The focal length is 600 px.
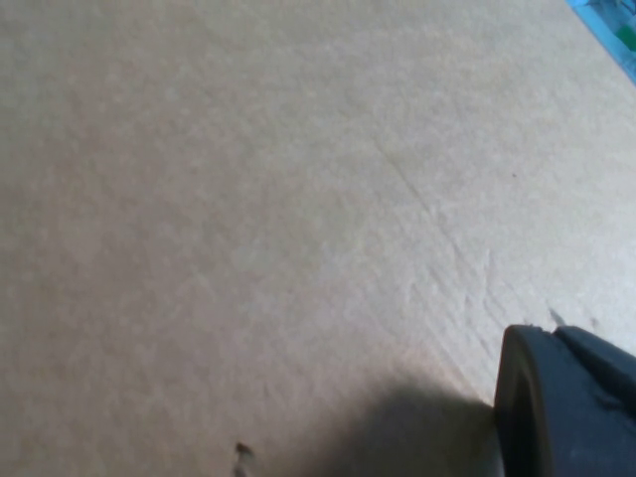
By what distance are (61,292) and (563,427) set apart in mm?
80

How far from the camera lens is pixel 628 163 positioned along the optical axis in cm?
19.3

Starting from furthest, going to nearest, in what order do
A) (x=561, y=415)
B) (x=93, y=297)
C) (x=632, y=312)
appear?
(x=632, y=312) > (x=93, y=297) > (x=561, y=415)

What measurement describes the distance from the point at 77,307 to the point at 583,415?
79mm

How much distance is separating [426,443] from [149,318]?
2.19 inches

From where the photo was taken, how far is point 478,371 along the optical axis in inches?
4.95

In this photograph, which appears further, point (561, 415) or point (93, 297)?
point (93, 297)

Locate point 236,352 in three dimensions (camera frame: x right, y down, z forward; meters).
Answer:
(-0.013, 0.019, 0.107)

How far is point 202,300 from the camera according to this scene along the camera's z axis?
0.111m

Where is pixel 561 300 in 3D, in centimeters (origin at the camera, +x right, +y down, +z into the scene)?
(6.0, 1.3, 14.5)

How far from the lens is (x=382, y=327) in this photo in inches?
4.69

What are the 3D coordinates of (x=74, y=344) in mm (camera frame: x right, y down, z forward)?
(-39, 16, 99)

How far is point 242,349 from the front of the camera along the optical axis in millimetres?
107

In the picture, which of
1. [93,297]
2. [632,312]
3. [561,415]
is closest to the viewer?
[561,415]

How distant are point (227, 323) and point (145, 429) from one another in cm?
2.3

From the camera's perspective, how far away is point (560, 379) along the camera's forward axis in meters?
0.093

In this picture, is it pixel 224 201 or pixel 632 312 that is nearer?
pixel 224 201

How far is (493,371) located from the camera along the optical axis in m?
0.126

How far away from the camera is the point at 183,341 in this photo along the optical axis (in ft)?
0.349

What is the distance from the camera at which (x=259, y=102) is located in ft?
0.446

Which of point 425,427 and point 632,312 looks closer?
point 425,427

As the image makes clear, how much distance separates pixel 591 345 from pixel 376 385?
0.038 meters
